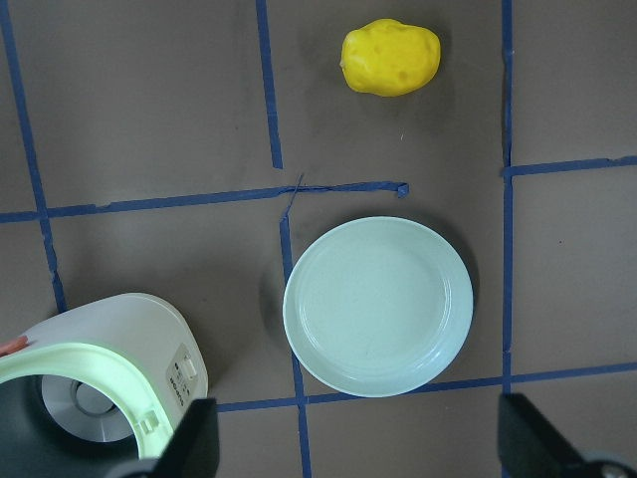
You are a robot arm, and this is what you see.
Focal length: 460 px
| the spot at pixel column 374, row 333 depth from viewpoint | 50.7 cm |
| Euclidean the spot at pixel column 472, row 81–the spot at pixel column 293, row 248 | 25.0 cm |
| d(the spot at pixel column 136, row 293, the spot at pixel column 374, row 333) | 25.4 cm |
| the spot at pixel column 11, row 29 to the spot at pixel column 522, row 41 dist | 49.5 cm |
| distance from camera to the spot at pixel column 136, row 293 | 46.8 cm |
